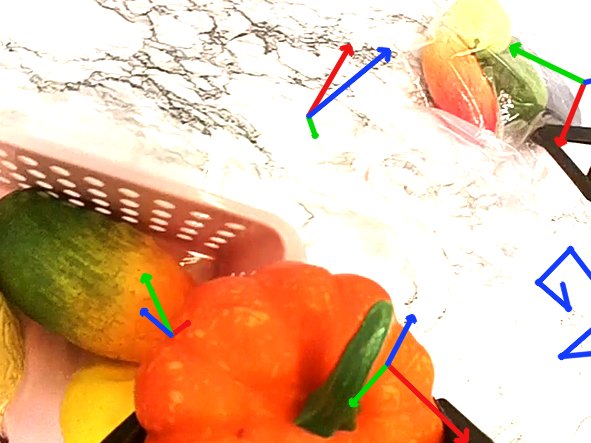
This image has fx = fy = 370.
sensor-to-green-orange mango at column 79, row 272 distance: 130 mm
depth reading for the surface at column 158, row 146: 210 mm
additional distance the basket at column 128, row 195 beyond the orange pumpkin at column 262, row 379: 69 mm
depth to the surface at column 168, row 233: 179 mm
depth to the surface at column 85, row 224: 141 mm
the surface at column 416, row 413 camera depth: 74 mm
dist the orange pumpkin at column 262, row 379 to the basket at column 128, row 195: 99 mm
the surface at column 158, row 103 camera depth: 214 mm
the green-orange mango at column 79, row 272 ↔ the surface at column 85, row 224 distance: 23 mm
